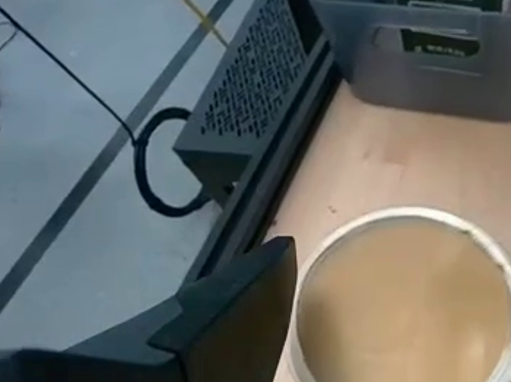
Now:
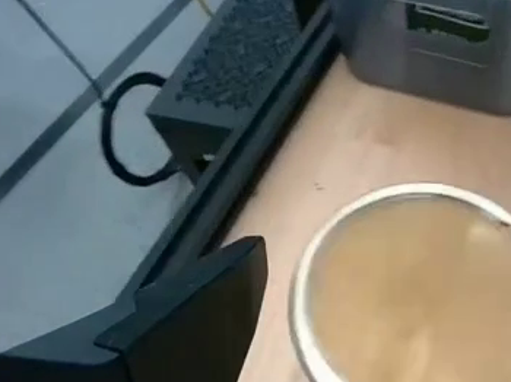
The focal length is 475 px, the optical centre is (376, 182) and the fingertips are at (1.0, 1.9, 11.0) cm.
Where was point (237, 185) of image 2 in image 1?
[260, 209]
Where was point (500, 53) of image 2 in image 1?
[492, 64]
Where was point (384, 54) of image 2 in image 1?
[383, 76]
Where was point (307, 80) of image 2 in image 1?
[315, 107]
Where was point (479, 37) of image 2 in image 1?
[471, 49]
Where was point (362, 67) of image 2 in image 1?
[364, 90]
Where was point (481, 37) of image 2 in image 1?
[472, 49]
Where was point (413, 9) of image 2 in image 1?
[407, 31]
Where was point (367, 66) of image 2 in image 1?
[368, 89]
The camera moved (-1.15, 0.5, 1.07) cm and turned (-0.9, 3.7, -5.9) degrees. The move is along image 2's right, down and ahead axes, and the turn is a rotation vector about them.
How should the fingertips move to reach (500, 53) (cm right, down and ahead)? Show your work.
In image 1: (492, 64)
Lens distortion: small
Without the rotation = (492, 64) rotated by (0.9, -3.7, 5.9) degrees = (472, 69)
Disparity in x = 472 - 500 = -28 px
Pixels from centre = 472 - 376 = 96 px
Depth = (focal length * move right - pixels from centre * move ahead) / disparity = (475 * (-1.15) - 96 * 1.07) / (-28) = (-546.25 - 102.72) / (-28) = -648.97 / (-28) = 23.2 cm
Right of the camera = (x - centre x) * depth / focal length = (500 - 376) * 23.2 / 475 = 6.1 cm
Down from the camera = (y - centre y) * depth / focal length = (53 - 182) * 23.2 / 475 = -6.3 cm
Offset = (right, down, depth) - fingertips = (6.1, -6.3, 23.2) - (1.0, 1.9, 11.0) = (5.1, -8.2, 12.2) cm
Between the fingers? no
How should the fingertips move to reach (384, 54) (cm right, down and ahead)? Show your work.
In image 1: (383, 76)
Lens distortion: small
Without the rotation = (383, 76) rotated by (0.9, -3.7, 5.9) degrees = (364, 68)
Disparity in x = 364 - 384 = -20 px
Pixels from centre = 364 - 376 = -12 px
Depth = (focal length * move right - pixels from centre * move ahead) / disparity = (475 * (-1.15) - (-12) * 1.07) / (-20) = (-546.25 - (-12.84)) / (-20) = -533.41 / (-20) = 26.7 cm
Right of the camera = (x - centre x) * depth / focal length = (384 - 376) * 26.7 / 475 = 0.4 cm
Down from the camera = (y - centre y) * depth / focal length = (54 - 182) * 26.7 / 475 = -7.2 cm
Offset = (right, down, depth) - fingertips = (0.4, -7.2, 26.7) - (1.0, 1.9, 11.0) = (-0.6, -9.1, 15.7) cm
Between the fingers? no
